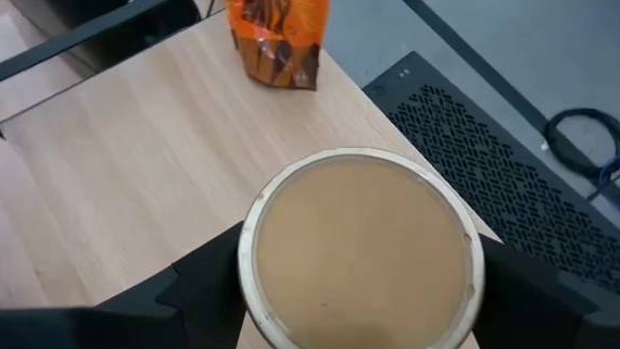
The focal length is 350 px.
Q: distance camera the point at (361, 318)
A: 0.079 m
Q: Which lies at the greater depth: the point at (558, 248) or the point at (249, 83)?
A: the point at (558, 248)
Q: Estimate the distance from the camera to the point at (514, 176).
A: 0.561 m
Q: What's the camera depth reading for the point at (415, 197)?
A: 0.091 m
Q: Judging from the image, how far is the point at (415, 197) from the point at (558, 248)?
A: 0.566 m
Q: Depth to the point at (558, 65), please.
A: 1.349 m
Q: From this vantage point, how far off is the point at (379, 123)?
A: 0.224 m
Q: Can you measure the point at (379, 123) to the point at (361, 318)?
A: 0.162 m
